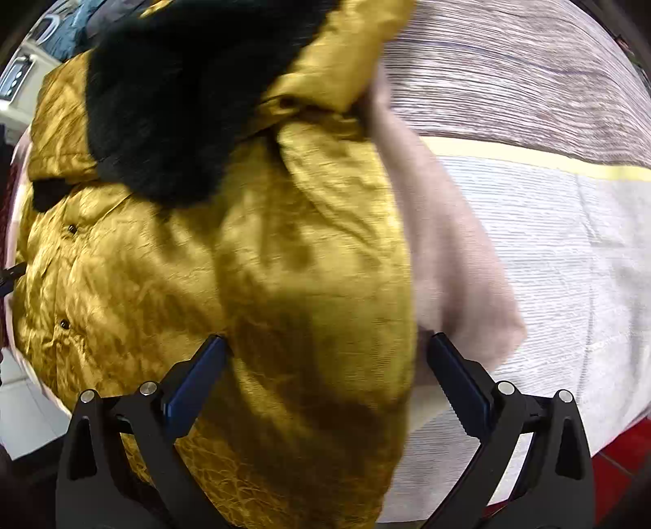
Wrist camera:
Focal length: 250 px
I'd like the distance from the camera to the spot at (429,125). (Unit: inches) Around 5.7 in.
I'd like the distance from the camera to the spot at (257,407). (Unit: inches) Around 4.7 in.
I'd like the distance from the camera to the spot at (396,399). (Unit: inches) Around 4.2 in.
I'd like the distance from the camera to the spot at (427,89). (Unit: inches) Around 5.6 in.
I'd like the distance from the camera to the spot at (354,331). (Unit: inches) Around 4.2 in.
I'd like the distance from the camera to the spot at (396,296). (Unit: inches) Around 4.2 in.
